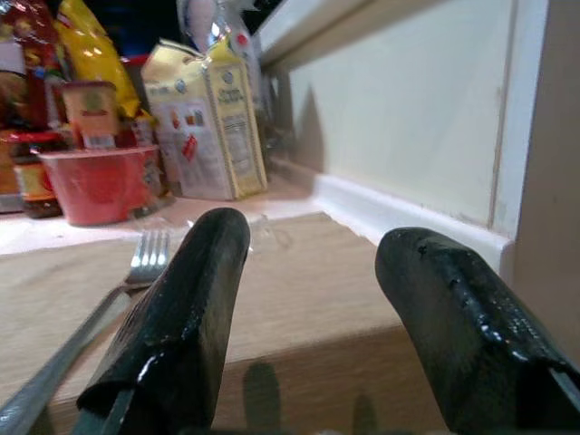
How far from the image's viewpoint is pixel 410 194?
31.6 cm

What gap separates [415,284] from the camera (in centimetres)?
8.4

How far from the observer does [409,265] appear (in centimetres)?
8.7

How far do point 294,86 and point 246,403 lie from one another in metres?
0.48

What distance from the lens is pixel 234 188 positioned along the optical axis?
0.53 m

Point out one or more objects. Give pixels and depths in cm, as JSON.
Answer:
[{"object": "fork", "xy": [137, 273], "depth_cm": 28.2}]

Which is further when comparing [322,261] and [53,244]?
[53,244]

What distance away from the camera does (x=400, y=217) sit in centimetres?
31.8

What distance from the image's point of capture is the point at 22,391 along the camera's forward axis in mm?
165

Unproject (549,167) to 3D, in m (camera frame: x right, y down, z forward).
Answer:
(0.143, -0.025, 0.202)

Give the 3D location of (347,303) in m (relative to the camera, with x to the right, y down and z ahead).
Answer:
(0.036, 0.056, 0.228)

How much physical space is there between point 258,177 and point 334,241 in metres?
0.26

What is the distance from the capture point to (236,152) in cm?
53.1

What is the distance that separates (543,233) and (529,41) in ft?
0.35

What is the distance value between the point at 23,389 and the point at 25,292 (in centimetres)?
12.7

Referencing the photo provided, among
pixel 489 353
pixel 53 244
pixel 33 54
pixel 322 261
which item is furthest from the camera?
pixel 33 54

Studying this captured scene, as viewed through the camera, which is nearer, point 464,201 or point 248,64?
point 464,201

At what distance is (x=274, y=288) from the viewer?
0.826 ft
